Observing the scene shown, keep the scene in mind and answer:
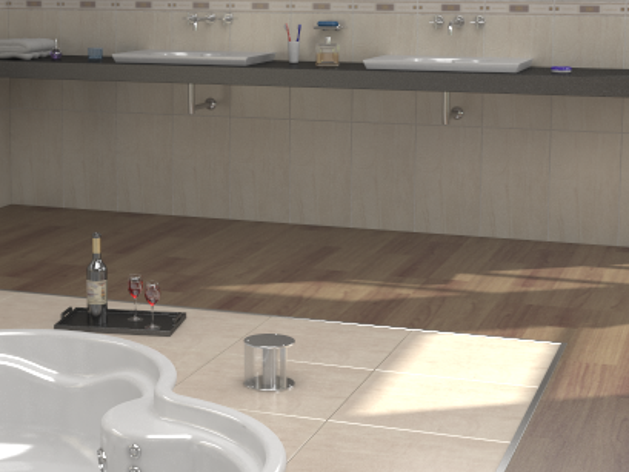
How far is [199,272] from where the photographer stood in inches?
215

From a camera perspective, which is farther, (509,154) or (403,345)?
(509,154)

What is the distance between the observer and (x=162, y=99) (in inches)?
261

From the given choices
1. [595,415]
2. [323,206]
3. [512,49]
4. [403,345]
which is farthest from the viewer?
[323,206]

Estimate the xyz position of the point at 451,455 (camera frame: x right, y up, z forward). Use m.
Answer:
(0.34, -0.54, 3.48)

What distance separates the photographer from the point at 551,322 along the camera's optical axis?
189 inches

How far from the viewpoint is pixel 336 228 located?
644cm

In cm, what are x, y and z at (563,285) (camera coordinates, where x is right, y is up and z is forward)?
(95, -18, 535)

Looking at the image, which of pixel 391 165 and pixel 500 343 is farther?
pixel 391 165

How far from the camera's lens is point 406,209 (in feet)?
20.9

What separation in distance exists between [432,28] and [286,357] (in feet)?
7.75

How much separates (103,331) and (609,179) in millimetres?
2567

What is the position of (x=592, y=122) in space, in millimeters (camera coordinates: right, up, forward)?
(1214, 501, 6039)

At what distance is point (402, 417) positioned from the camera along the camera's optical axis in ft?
12.4

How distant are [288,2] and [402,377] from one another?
271 cm

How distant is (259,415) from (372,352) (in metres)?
0.72

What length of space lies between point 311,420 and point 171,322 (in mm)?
1078

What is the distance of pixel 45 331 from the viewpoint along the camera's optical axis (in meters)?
4.48

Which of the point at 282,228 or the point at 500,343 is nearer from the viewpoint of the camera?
the point at 500,343

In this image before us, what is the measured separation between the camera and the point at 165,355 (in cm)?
430

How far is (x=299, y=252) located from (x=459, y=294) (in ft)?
3.07

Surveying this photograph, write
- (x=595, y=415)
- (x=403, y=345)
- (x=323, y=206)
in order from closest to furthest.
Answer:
(x=595, y=415) < (x=403, y=345) < (x=323, y=206)

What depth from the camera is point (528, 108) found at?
6112 mm
